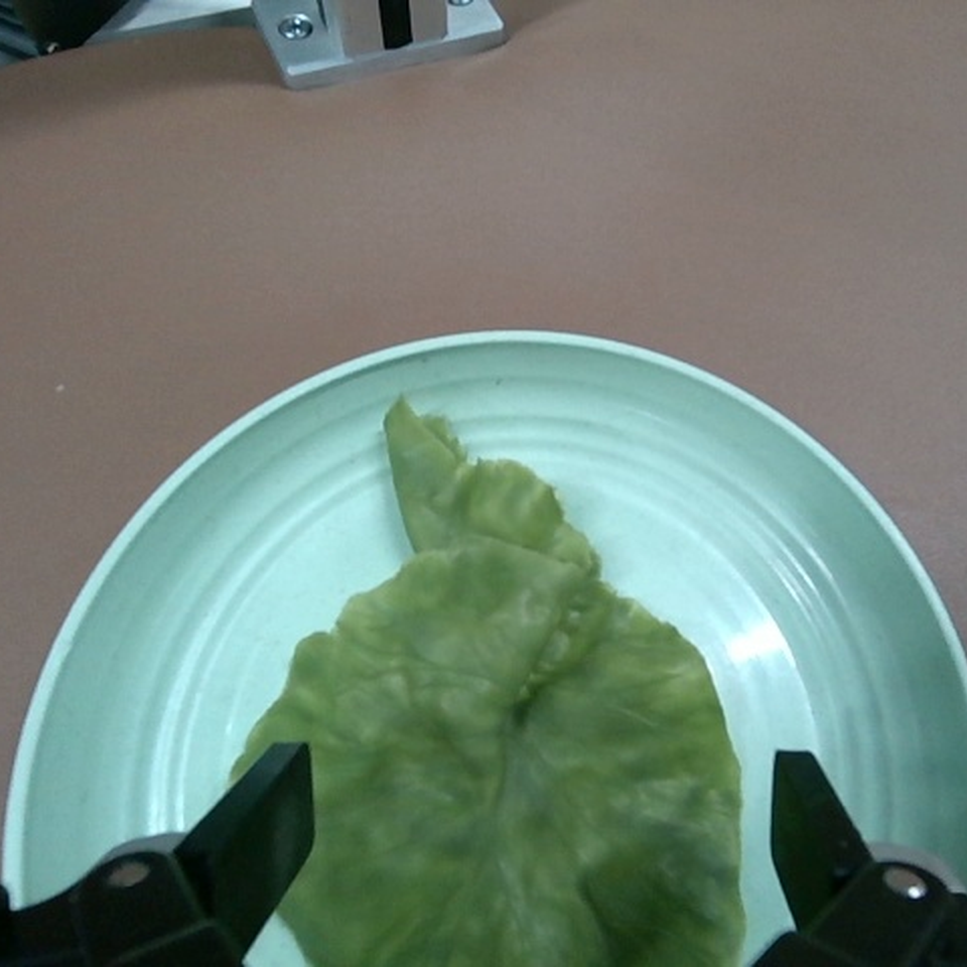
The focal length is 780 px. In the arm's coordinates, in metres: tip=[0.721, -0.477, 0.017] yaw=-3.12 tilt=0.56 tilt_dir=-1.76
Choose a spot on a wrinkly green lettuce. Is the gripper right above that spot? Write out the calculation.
Wrinkly green lettuce: pixel (526, 766)
Where the gripper would land: (542, 789)
Gap right in the image ≈ -0.004 m
Gap up in the image ≈ 0.005 m
Image right, in the arm's axes = (cos(yaw), sin(yaw)) = (cos(-3.12), sin(-3.12)) = (-1.000, -0.022)
Image up, in the arm's axes = (-sin(yaw), cos(yaw)) = (0.022, -1.000)
Move = gap right × image right + gap up × image up = -0.004 × (-1.000, -0.022) + 0.005 × (0.022, -1.000) = (0.004, -0.005) m
Target = tip + move = (0.721, -0.477) + (0.004, -0.005) = (0.725, -0.482) m
Length of the move = √(0.004² + (-0.005)²) = 0.006 m
Lined up (within 0.02 m)? 0.006 < 0.02, so yes
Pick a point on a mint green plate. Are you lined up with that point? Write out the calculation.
Mint green plate: pixel (722, 518)
Where the gripper would land: (542, 789)
Gap right in the image ≈ 0.044 m
Gap up in the image ≈ 0.065 m
Image right, in the arm's axes = (cos(yaw), sin(yaw)) = (cos(-3.12), sin(-3.12)) = (-1.000, -0.022)
Image up, in the arm's axes = (-sin(yaw), cos(yaw)) = (0.022, -1.000)
Move = gap right × image right + gap up × image up = 0.044 × (-1.000, -0.022) + 0.065 × (0.022, -1.000) = (-0.043, -0.066) m
Target = tip + move = (0.721, -0.477) + (-0.043, -0.066) = (0.678, -0.543) m
Length of the move = √((-0.043)² + (-0.066)²) = 0.079 m
Lined up (within 0.02 m)? 0.079 ≥ 0.02, so no
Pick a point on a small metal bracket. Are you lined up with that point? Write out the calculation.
Small metal bracket: pixel (325, 41)
Where the gripper would land: (542, 789)
Gap right in the image ≈ -0.077 m
Gap up in the image ≈ 0.239 m
Image right, in the arm's axes = (cos(yaw), sin(yaw)) = (cos(-3.12), sin(-3.12)) = (-1.000, -0.022)
Image up, in the arm's axes = (-sin(yaw), cos(yaw)) = (0.022, -1.000)
Move = gap right × image right + gap up × image up = -0.077 × (-1.000, -0.022) + 0.239 × (0.022, -1.000) = (0.082, -0.237) m
Target = tip + move = (0.721, -0.477) + (0.082, -0.237) = (0.803, -0.714) m
Length of the move = √(0.082² + (-0.237)²) = 0.251 m
Lined up (within 0.02 m)? 0.251 ≥ 0.02, so no
